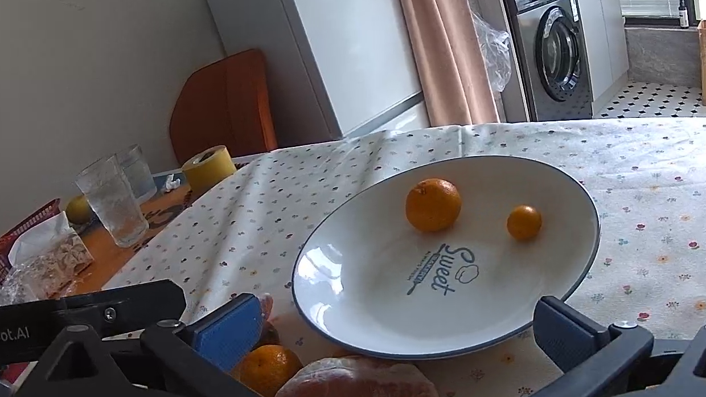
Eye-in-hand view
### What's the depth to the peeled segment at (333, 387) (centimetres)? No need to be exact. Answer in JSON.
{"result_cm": 19}

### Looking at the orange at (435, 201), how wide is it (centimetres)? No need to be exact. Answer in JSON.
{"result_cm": 4}

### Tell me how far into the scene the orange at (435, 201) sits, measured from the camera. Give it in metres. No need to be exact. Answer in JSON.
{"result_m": 0.32}

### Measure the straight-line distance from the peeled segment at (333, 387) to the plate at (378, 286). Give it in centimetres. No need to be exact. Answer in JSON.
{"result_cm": 11}

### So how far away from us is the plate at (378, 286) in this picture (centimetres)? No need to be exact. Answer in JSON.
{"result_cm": 29}

